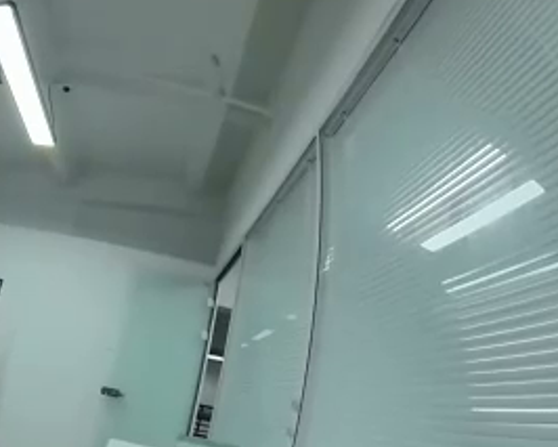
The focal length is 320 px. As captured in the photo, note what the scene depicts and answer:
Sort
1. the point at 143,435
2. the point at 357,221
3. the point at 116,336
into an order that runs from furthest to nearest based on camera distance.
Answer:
1. the point at 116,336
2. the point at 143,435
3. the point at 357,221

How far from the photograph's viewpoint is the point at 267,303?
1693mm

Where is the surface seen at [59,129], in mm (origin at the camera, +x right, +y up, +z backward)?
(-2113, 1145, -2872)

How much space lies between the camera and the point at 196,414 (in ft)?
8.27

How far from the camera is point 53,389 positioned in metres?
2.10

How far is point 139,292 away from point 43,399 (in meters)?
1.46

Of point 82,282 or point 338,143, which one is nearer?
point 338,143

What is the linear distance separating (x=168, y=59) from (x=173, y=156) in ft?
3.67

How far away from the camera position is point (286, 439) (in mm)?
966

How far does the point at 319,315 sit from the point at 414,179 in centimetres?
53.6

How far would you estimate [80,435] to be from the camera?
2011 millimetres

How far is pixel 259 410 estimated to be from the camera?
4.143 ft

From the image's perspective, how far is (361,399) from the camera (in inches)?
30.97

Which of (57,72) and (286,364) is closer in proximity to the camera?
(286,364)

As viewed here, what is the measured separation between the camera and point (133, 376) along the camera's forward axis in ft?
8.15

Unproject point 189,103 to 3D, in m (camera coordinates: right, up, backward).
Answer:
(-0.715, 1.088, -2.863)

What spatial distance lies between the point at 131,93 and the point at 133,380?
263.0 cm

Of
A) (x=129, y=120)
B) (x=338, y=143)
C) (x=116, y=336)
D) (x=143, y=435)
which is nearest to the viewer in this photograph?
(x=338, y=143)

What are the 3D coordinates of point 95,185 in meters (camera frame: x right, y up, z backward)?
(-2.014, 0.550, -3.336)

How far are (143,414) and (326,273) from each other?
7.633 feet

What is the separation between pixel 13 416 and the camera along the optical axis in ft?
5.91

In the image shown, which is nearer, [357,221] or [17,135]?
[357,221]

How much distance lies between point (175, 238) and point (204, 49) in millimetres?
1850
